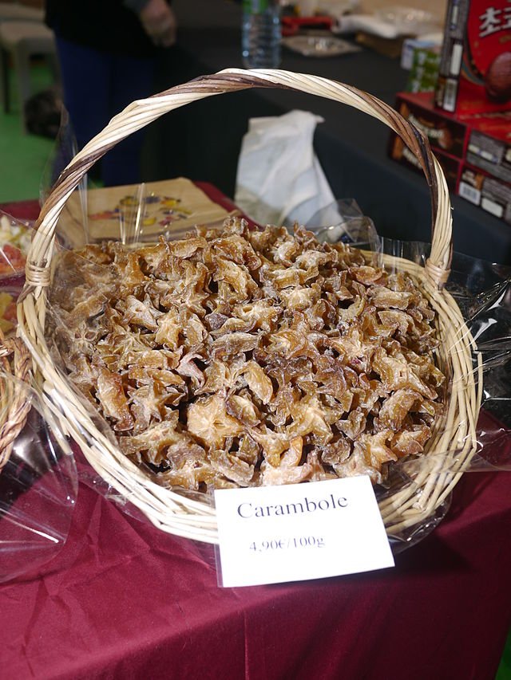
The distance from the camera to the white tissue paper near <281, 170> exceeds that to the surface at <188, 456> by 29.8 in.
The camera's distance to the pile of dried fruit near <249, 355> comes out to 32.1 in.
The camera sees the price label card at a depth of 29.0 in.
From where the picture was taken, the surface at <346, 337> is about 32.0 in away.
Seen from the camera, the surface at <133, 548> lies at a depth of 31.0 in.
